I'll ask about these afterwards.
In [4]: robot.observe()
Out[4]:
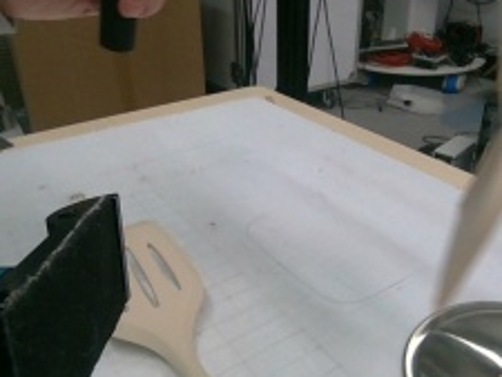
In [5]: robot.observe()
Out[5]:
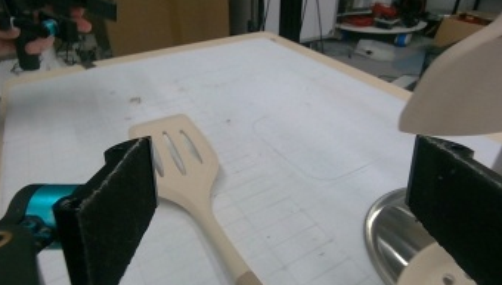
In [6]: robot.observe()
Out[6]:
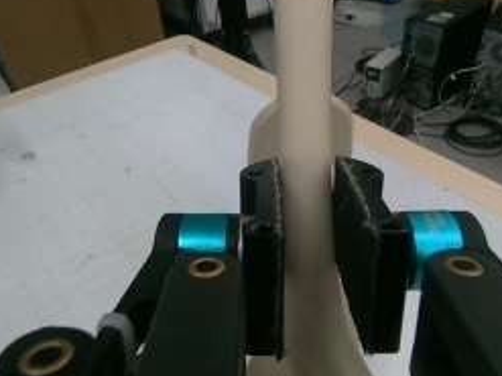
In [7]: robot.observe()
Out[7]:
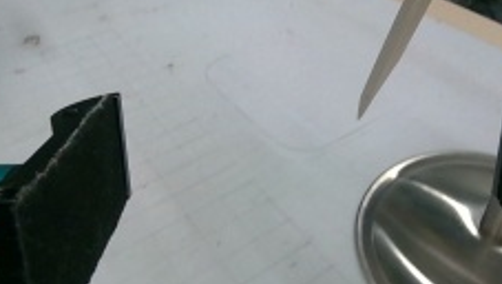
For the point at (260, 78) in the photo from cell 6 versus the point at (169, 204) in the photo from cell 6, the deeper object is the point at (260, 78) in the photo from cell 6.
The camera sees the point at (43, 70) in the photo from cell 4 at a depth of 1.86 meters.
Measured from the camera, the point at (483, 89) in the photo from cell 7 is 0.37 meters away.
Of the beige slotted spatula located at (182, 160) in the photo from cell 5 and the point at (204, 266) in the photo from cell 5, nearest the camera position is the point at (204, 266) in the photo from cell 5.
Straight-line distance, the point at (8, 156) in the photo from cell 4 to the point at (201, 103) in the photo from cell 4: 0.32 meters.
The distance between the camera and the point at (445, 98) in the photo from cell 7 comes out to 0.37 meters.
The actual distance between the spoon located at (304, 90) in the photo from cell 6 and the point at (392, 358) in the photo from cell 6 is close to 0.31 meters.
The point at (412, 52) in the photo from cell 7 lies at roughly 0.42 meters from the camera.
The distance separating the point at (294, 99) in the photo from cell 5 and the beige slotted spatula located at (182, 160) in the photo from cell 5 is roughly 0.23 meters.
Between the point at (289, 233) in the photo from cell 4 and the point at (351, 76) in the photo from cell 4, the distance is 2.41 meters.
